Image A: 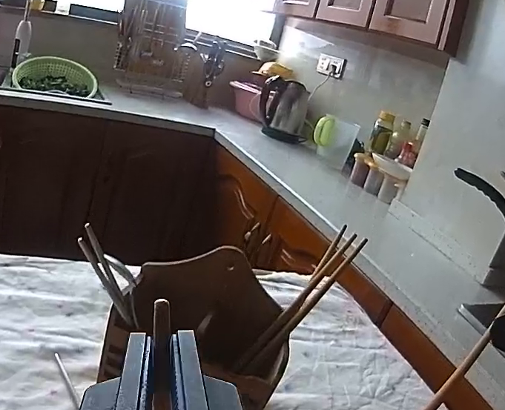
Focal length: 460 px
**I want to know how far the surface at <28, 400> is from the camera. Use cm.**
36.2 centimeters.

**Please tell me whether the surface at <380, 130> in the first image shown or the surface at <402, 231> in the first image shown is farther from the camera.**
The surface at <380, 130> in the first image shown.

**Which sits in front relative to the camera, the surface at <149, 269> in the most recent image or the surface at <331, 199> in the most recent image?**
The surface at <149, 269> in the most recent image.

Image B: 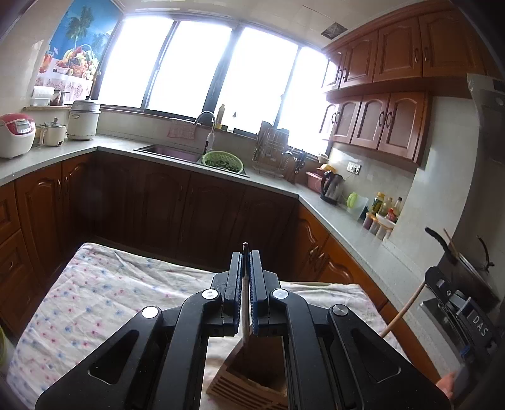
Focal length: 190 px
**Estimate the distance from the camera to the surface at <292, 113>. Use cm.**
178.0 centimeters.

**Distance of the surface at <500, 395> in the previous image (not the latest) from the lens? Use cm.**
55.5 centimeters.

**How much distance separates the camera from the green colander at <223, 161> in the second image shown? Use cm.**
144.9 centimeters.

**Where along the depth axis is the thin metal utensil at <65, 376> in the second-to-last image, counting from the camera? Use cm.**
40.9 centimeters.

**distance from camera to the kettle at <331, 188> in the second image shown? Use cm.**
133.2 centimeters.

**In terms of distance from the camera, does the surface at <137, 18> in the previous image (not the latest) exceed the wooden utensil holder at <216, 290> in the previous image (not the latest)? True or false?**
True.

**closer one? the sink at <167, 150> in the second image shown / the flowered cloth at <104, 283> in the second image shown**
The flowered cloth.

